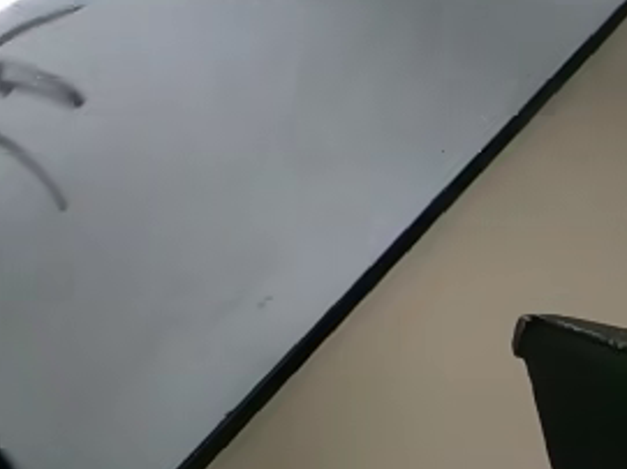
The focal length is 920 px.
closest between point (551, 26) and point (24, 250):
point (24, 250)
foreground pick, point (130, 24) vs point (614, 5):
point (130, 24)
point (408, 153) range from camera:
9.4 in
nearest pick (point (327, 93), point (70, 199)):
point (70, 199)
